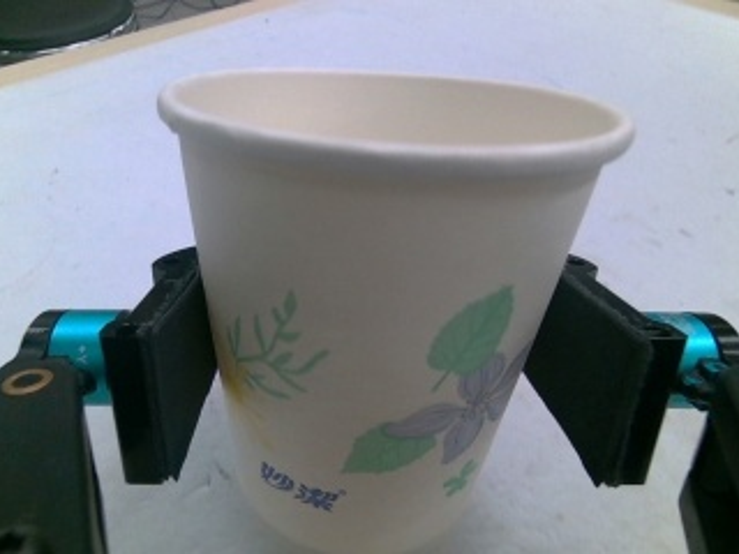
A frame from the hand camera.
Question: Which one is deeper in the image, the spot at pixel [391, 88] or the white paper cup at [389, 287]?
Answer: Farther: the spot at pixel [391, 88]

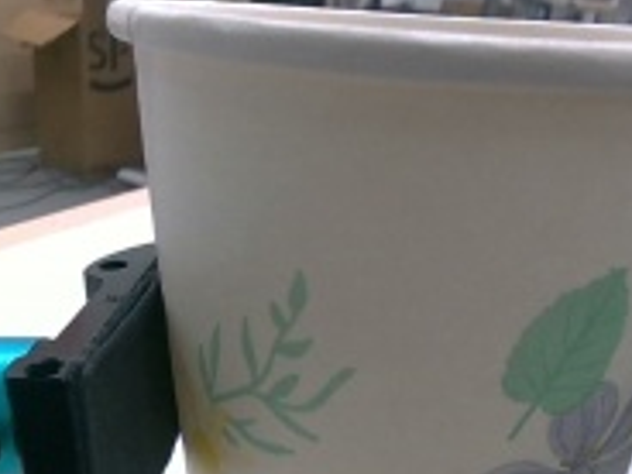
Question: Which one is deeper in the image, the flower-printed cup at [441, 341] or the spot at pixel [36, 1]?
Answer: Farther: the spot at pixel [36, 1]

